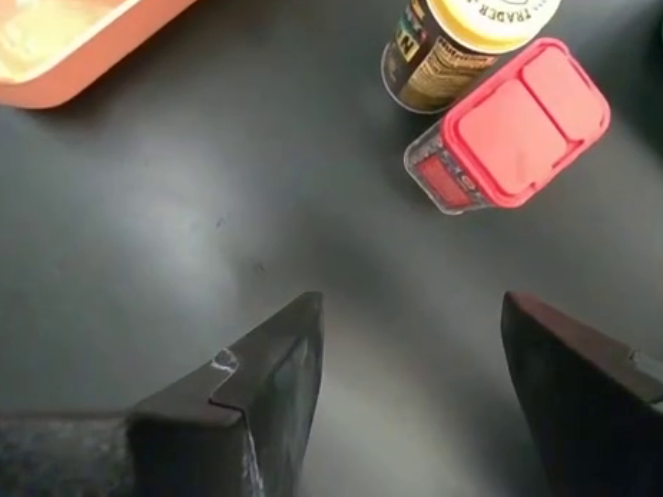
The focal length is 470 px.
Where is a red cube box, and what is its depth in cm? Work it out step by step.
Position in the image: (511, 125)
Edges: (473, 92), (548, 183)
Size in pixels = √((548 − 473)² + (183 − 92)²) = 118 px
Real size ≈ 4.7 cm
Distance from the camera = focal length × real size / size in pixels = 470 × 4.7 / 118 = 18.7 cm
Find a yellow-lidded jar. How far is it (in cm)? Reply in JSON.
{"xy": [461, 39], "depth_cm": 16.5}
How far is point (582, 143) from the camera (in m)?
0.189
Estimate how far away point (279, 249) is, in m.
0.250
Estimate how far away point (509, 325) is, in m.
0.103
